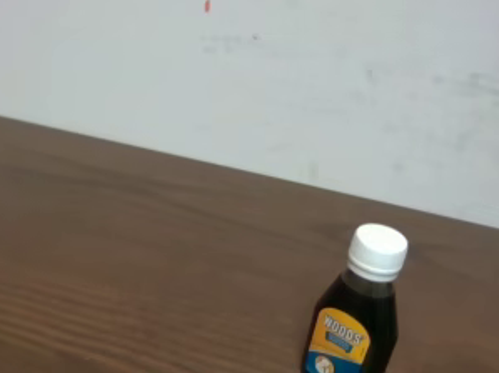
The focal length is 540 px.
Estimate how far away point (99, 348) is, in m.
0.351
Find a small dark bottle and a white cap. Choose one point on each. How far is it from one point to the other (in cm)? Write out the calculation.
Small dark bottle: pixel (352, 338), depth ≈ 31.5 cm
White cap: pixel (374, 255), depth ≈ 28.9 cm
Gap in the image plane ≈ 4.9 cm
Depth gap = 31.5 - 28.9 = 2.6 cm
Distance = √(gap in the image plane² + depth gap²) = √(4.9² + 2.6²) = 5.5 cm
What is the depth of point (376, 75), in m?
0.549
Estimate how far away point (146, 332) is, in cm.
37.0
